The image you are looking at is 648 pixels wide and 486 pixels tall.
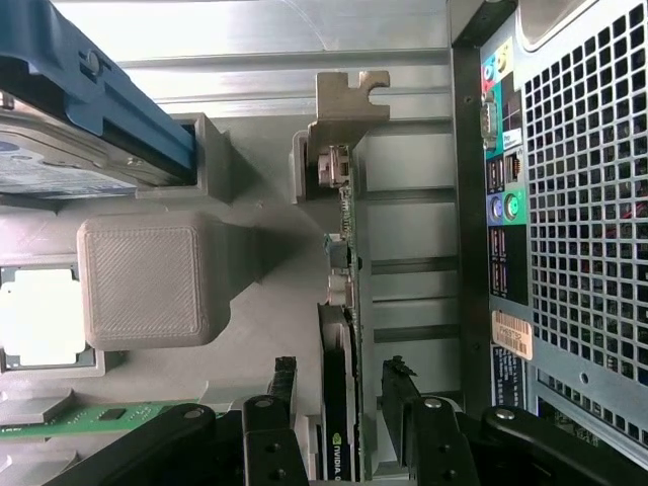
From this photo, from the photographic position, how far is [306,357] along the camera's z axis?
0.740 ft

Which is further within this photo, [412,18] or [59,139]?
[412,18]

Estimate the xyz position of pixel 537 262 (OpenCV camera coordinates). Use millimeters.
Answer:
(93, 7, 173)

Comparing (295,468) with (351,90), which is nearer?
(295,468)

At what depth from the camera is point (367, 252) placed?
0.228 m

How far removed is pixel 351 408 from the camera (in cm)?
14.8

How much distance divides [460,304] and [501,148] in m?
0.084

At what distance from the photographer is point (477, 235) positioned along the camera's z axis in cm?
21.3

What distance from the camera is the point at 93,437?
0.221 metres

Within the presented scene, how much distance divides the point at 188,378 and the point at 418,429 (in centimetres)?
16.7

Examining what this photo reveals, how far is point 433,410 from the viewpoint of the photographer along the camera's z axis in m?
0.099

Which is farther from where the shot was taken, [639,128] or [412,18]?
[412,18]

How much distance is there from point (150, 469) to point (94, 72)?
9.2 centimetres

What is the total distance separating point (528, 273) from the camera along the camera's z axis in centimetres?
17.7

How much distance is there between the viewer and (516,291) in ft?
0.611

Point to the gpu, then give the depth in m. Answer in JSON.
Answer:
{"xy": [346, 294], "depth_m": 0.147}

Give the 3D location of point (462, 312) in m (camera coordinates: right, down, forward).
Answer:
(0.076, 0.036, 0.218)

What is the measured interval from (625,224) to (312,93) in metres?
0.165
